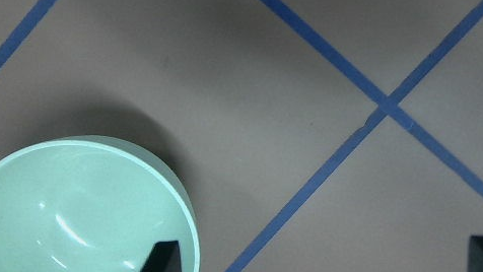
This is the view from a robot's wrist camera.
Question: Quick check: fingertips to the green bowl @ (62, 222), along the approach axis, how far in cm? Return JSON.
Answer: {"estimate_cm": 17.3}

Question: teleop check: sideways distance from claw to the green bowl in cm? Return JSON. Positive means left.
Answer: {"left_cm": 17.5}

